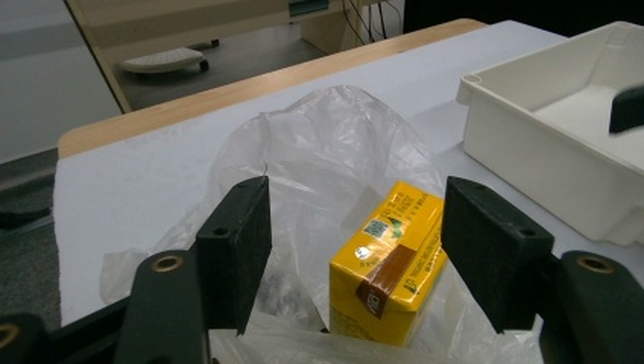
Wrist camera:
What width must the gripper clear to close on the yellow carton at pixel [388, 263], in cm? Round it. 4cm
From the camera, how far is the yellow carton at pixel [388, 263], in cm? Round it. 14cm
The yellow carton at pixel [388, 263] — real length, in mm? 79mm
